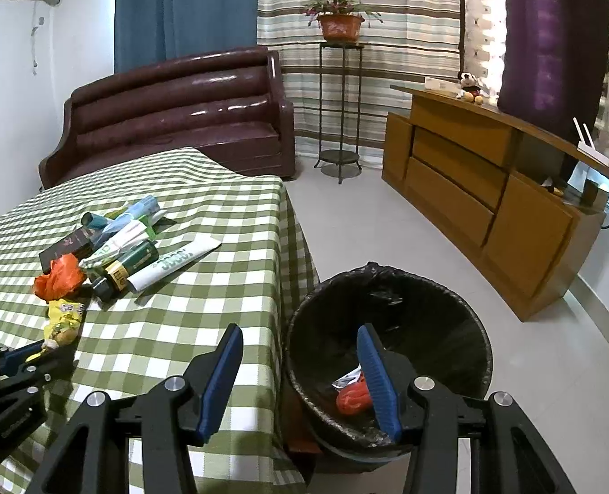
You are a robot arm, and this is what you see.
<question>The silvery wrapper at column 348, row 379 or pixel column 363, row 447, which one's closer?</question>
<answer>pixel column 363, row 447</answer>
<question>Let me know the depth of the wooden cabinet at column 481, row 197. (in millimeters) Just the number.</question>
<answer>992</answer>
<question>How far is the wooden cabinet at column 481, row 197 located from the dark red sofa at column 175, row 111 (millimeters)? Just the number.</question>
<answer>2087</answer>
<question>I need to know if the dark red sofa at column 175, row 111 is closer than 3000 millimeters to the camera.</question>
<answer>Yes.</answer>
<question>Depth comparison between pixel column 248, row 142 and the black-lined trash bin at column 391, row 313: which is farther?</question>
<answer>pixel column 248, row 142</answer>
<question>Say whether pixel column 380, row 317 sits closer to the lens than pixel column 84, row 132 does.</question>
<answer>Yes.</answer>
